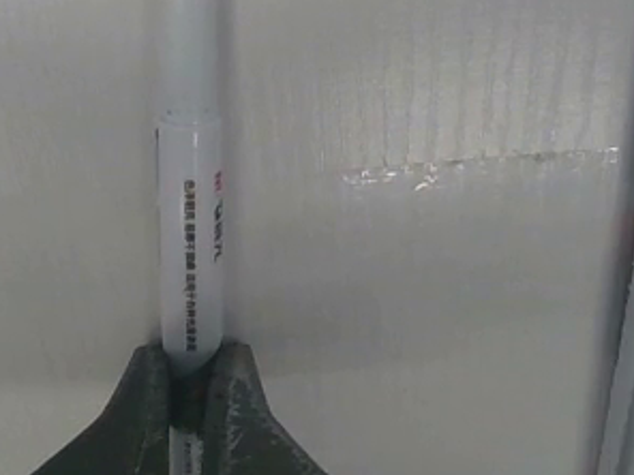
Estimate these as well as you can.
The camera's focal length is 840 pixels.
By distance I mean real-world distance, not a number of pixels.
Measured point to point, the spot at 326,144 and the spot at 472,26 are 2.6 cm apart.
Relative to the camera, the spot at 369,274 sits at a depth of 13.4 cm.
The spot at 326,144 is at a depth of 12.2 cm.
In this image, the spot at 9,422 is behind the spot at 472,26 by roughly 3.1 cm.
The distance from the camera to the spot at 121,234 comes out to 12.7 cm.
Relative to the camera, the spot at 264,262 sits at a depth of 13.2 cm.
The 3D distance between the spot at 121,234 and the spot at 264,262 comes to 2.3 cm.
